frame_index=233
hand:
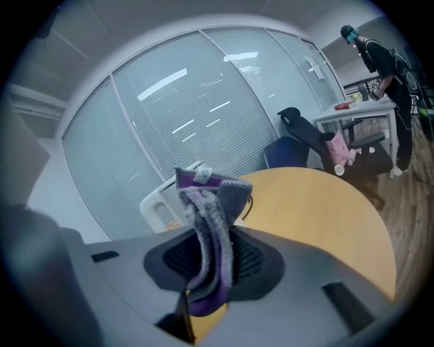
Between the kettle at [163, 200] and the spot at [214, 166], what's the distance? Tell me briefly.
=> I'd say 65.3 cm.
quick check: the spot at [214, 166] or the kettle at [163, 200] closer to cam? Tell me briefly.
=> Closer: the kettle at [163, 200]
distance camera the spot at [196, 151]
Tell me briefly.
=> It's 79.7 cm away.
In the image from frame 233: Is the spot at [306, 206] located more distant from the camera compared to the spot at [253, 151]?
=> no
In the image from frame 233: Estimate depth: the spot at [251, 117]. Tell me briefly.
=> Maybe 83.0 cm.
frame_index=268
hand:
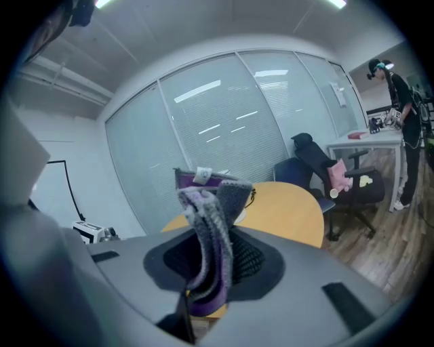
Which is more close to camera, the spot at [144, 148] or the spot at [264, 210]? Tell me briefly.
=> Pretty sure it's the spot at [264, 210].
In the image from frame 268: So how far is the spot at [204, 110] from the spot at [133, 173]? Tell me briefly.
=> Approximately 117.1 cm.
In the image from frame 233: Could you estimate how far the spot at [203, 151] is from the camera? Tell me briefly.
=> Roughly 80.6 cm from the viewpoint.
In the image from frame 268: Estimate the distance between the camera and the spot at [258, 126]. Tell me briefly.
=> 102.3 cm or so.
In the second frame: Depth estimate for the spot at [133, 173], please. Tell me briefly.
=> 109.2 cm or so.
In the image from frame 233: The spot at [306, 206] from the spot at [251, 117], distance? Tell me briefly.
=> Straight line: 83.8 cm.
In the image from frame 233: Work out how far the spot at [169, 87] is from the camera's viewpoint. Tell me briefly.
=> About 67.6 cm from the camera.
